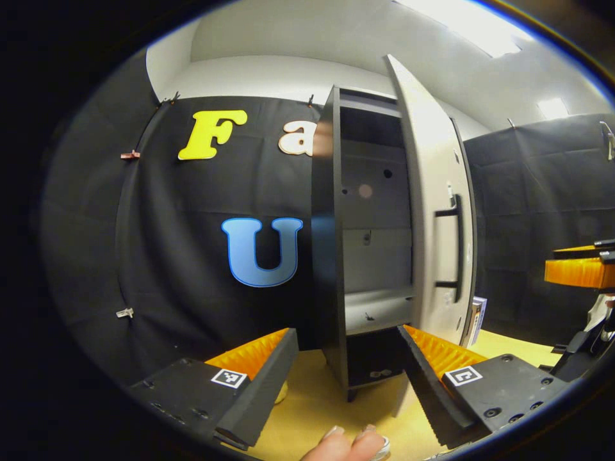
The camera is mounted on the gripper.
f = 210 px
the surface at 291,247 camera distance	80.7 cm
the surface at 173,221 camera distance	70.1 cm
the surface at 265,155 camera distance	83.2 cm
